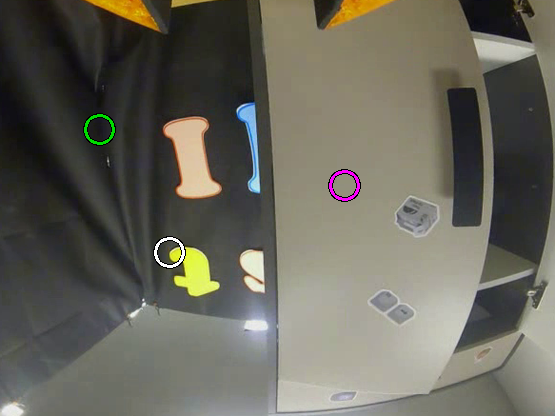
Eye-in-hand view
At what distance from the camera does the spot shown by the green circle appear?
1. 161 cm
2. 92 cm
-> 2
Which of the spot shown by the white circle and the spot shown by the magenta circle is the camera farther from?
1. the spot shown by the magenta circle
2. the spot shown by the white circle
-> 2
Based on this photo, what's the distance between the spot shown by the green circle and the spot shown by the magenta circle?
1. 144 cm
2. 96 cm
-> 2
